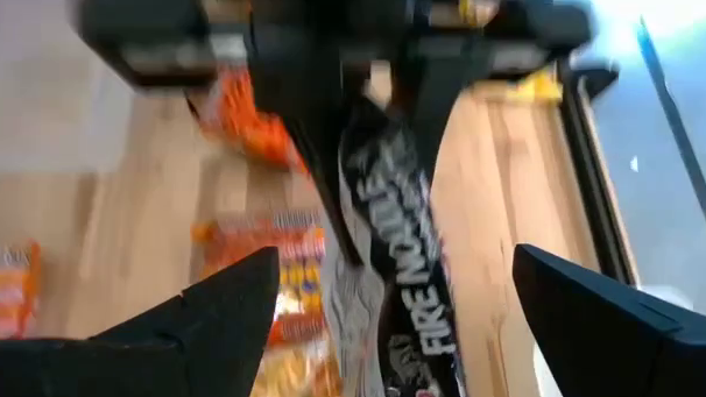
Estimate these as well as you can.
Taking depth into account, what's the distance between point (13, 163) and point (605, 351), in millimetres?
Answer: They're about 451 mm apart.
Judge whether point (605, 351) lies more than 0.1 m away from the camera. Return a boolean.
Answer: False
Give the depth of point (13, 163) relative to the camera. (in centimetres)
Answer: 34.5 cm.
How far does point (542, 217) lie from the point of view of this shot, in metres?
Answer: It's 0.399 m away.
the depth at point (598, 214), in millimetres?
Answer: About 393 mm.
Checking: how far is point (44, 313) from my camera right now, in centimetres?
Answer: I'd estimate 30.9 cm.
